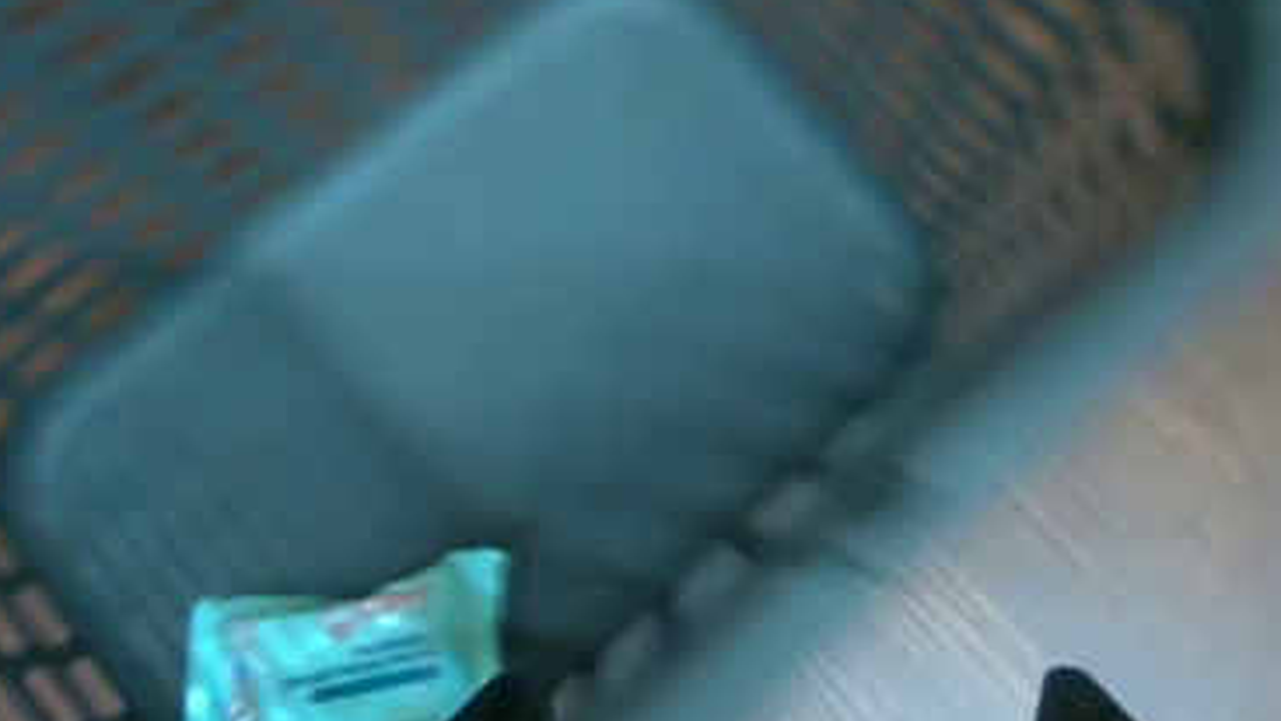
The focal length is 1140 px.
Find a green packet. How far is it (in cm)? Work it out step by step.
Location: (330, 680)
Edges: (185, 720), (498, 660)
Size in pixels = √((498 − 185)² + (720 − 660)²) = 319 px
Actual size ≈ 12.2 cm
Depth = focal length × actual size ÷ size in pixels = 1140 × 12.2 ÷ 319 = 43.6 cm
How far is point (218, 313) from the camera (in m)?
0.470
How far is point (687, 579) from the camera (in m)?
0.450
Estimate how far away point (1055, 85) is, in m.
0.326
